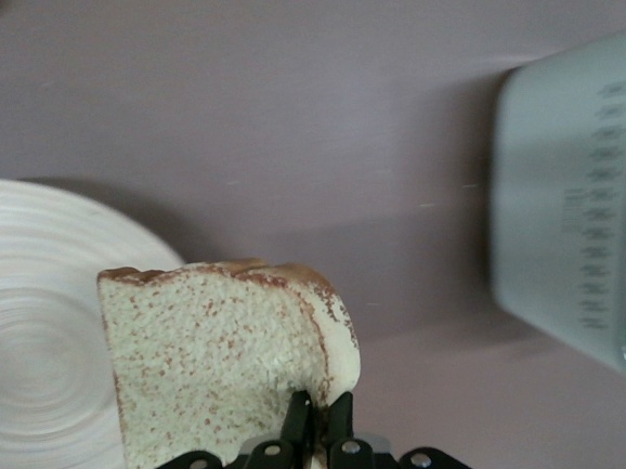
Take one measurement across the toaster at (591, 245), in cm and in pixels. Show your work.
Real size ≈ 22.6 cm
Edge pixels: (591, 43), (591, 356)
Apparent size = 356 − 43 = 313 px
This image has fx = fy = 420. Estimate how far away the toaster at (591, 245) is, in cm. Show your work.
Depth = focal length × real size / apparent size = 420 × 22.6 / 313 = 30.3 cm
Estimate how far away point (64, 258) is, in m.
0.314
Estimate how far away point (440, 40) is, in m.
0.371
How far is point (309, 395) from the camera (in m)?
0.152
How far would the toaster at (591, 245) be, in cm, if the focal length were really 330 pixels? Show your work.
Depth = focal length × real size / apparent size = 330 × 22.6 / 313 = 23.8 cm
